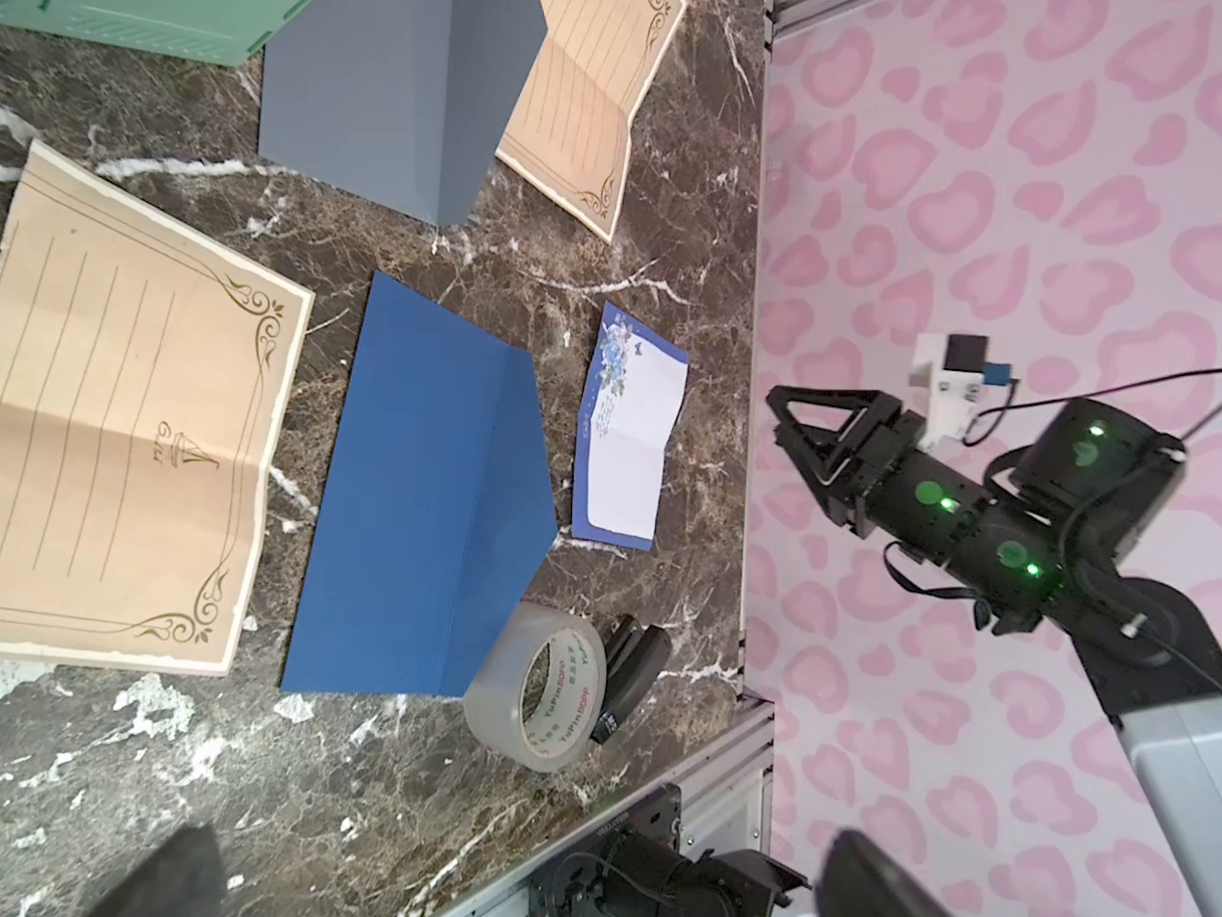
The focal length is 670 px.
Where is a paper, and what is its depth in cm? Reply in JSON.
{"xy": [90, 550], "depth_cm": 27.9}
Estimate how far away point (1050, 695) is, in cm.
61.8
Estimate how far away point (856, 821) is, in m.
0.75
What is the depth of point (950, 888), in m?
0.69
